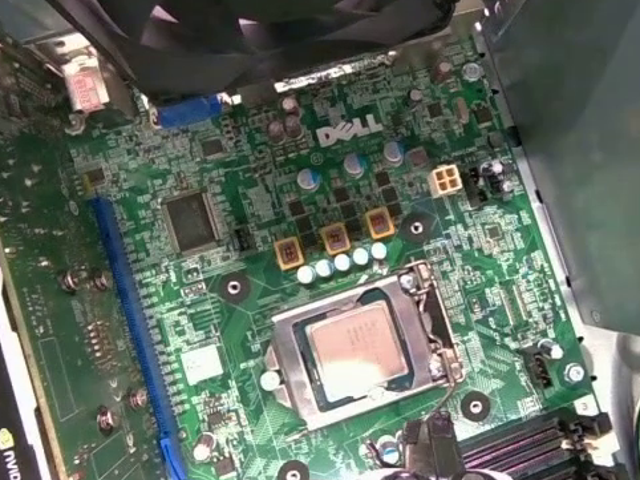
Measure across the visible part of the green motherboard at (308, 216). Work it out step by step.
Real size ~ 17.8 cm
Edges: (11, 299), (515, 159)
Size in pixels = sqrt((515 - 11)**2 + (299 - 159)**2) = 523 px
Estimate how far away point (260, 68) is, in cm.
15.9
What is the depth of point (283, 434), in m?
0.199
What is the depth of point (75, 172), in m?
0.181
